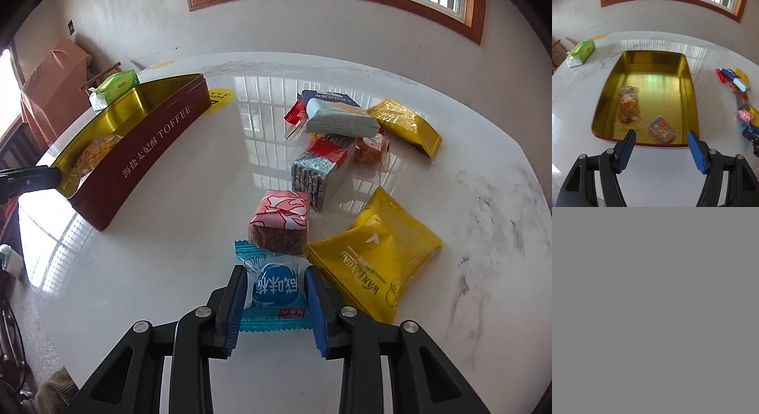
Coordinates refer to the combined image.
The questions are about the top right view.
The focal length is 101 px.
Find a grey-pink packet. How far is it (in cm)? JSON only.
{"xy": [661, 131], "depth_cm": 16.7}
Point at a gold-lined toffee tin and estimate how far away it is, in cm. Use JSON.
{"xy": [691, 86], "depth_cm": 19.4}
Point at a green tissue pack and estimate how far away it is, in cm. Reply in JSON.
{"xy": [581, 54], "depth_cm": 26.6}
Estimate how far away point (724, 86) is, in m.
0.271
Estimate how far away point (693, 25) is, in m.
0.781
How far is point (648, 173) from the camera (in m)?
0.150
